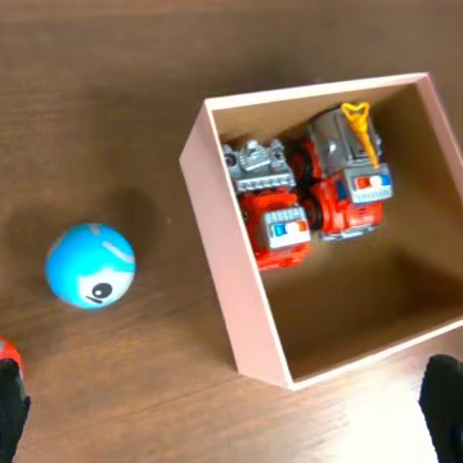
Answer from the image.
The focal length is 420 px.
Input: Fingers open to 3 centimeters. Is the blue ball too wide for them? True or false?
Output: true
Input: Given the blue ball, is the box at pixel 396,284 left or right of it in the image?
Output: right
